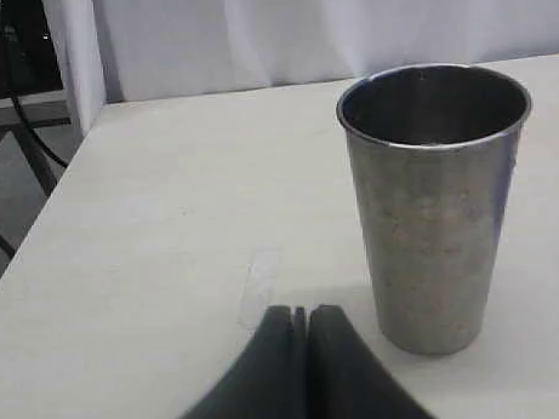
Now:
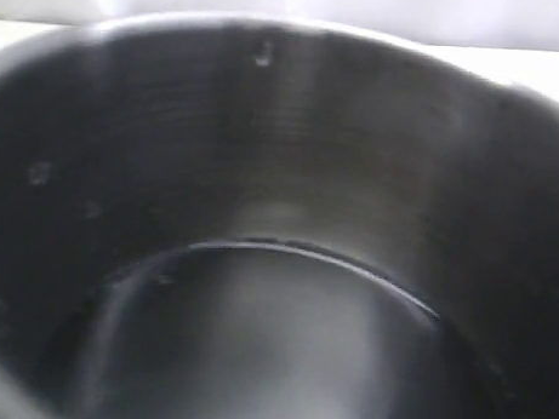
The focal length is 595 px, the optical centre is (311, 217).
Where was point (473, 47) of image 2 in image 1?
out of view
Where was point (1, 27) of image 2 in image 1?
[296, 90]
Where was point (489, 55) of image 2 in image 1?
out of view
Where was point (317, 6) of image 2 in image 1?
[492, 39]
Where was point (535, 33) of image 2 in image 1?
out of view
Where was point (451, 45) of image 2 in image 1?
out of view
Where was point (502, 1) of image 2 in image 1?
out of view
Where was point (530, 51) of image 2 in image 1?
out of view
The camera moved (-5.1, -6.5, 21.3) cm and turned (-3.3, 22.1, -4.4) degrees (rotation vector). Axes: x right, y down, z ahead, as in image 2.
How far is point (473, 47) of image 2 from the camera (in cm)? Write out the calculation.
Match in image 1: out of view, so can't triangulate
Depth ≈ 53.6 cm
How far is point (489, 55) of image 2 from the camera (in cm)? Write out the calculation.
Match in image 1: out of view, so can't triangulate
Depth ≈ 52.0 cm
